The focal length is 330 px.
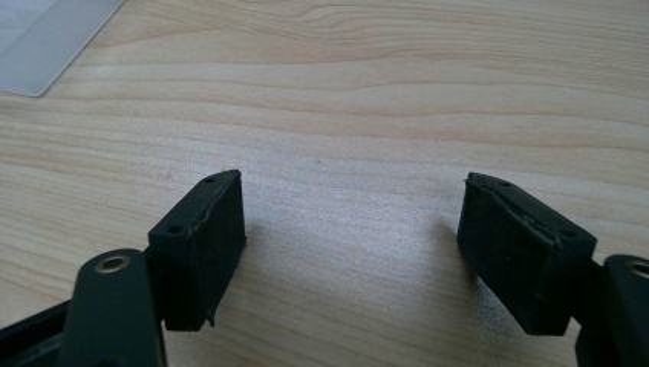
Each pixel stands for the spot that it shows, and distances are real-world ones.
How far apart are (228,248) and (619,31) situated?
19.9 centimetres

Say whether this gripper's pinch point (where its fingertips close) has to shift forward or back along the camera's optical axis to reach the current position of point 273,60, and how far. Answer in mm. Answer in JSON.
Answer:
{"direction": "forward", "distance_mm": 32}

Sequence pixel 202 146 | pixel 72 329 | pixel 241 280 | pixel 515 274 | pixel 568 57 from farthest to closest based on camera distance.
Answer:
1. pixel 568 57
2. pixel 202 146
3. pixel 241 280
4. pixel 515 274
5. pixel 72 329

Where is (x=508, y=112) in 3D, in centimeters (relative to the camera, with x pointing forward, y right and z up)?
(13.2, 7.4, 2.8)

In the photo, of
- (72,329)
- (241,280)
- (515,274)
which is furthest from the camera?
(241,280)

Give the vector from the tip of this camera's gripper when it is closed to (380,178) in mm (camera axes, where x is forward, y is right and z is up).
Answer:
(5, 11, 8)

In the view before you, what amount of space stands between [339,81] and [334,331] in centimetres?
9.6

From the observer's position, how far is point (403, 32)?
6.05 inches

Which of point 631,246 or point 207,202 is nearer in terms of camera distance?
point 207,202

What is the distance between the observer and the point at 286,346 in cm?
9.2

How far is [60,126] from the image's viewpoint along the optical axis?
0.417 feet

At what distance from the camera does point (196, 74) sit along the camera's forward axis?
14.1 centimetres

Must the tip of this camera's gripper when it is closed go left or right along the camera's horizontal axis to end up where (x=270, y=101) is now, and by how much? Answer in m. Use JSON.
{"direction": "left", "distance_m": 0.030}

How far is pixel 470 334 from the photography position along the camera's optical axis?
9.4 centimetres

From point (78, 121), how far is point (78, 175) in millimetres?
25

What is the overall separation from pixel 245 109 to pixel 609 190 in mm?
136

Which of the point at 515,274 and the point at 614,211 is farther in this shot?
the point at 614,211

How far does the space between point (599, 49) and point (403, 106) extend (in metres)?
0.099

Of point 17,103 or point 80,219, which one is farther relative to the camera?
point 17,103

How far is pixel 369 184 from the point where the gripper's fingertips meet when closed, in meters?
0.010

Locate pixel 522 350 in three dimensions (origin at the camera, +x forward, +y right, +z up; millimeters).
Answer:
(92, 55, -47)

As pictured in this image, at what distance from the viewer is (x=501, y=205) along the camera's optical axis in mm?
74

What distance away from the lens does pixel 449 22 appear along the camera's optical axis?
158 millimetres

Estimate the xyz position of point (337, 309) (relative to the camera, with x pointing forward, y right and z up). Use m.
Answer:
(0.097, 0.004, -0.037)

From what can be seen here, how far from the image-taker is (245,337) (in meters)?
0.093

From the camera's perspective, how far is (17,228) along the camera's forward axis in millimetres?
108

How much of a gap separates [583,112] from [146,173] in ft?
0.558
